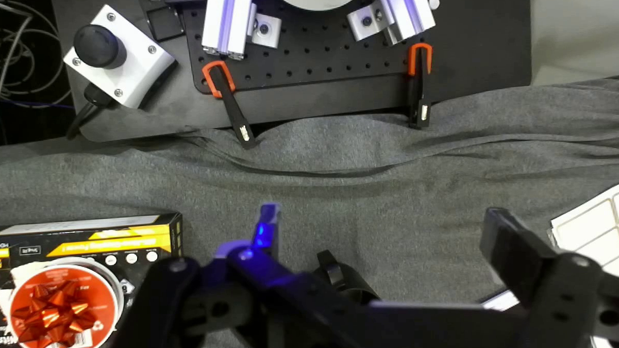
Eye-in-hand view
Depth estimate for point (274, 77), please.
A: 0.15 metres
B: 0.46 metres
C: 0.31 metres
D: 0.22 metres
Answer:
B
Is point (381, 200) nearer to the camera than the black mug at (341, 272), or the other way round?
A: point (381, 200)
B: the black mug at (341, 272)
Answer:
B
From where this photo was taken, how far away is point (244, 217)?
A: 0.79 metres
B: 0.49 metres
Answer:
B
camera-to-point (543, 56) minus camera-to-point (135, 15)?
A: 0.57 metres
B: 0.26 metres
Answer:
A
How much distance lies between point (117, 255) and the black mug at (341, 272), point to point?
A: 0.42 metres
B: 0.24 metres
C: 0.72 metres
D: 1.25 metres
Answer:
B
Which of point (396, 163) and point (117, 255) is the camera farther from?
A: point (117, 255)
B: point (396, 163)
Answer:
B
